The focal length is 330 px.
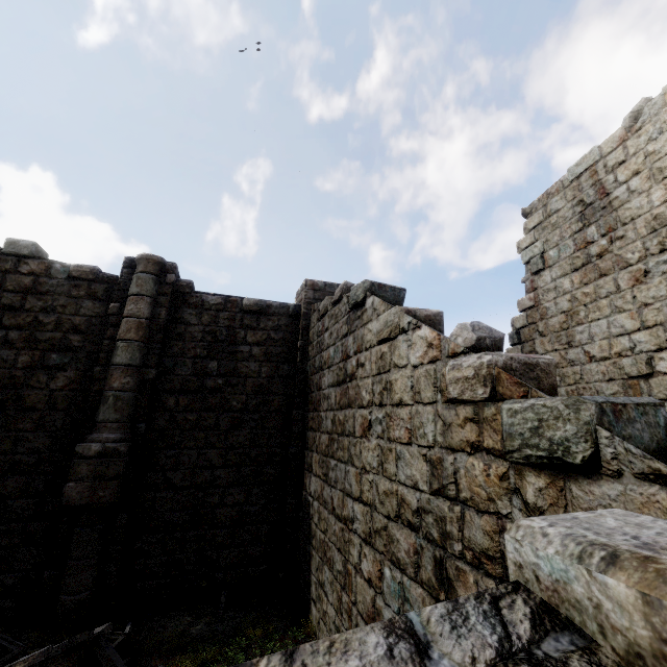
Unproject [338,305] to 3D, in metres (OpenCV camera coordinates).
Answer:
(0.11, -0.62, 7.55)

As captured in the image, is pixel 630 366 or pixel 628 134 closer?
pixel 630 366

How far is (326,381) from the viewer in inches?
300

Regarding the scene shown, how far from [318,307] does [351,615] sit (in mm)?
6628

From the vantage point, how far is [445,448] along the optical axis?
3.46 metres

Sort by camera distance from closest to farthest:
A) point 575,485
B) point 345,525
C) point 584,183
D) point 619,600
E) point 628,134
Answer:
point 619,600, point 575,485, point 345,525, point 628,134, point 584,183

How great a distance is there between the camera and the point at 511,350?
30.5 ft

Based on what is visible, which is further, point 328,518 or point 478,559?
point 328,518

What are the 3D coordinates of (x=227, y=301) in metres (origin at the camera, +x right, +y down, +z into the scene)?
(-3.12, -0.94, 9.83)

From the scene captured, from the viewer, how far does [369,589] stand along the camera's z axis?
4527mm

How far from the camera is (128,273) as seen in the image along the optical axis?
29.2 ft

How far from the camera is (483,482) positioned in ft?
9.66

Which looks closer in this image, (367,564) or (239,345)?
(367,564)

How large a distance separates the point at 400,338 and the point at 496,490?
226cm

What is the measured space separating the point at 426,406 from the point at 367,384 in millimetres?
1673

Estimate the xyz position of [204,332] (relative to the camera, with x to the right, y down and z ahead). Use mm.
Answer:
(-3636, -15, 9422)

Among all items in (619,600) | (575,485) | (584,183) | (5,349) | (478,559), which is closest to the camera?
(619,600)

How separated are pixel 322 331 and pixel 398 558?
5428 millimetres

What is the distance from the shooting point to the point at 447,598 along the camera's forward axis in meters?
3.16

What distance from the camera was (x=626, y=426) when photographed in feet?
7.35

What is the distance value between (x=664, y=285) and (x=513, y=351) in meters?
3.81

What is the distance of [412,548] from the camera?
3.77 metres

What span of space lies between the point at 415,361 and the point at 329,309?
4.24 meters
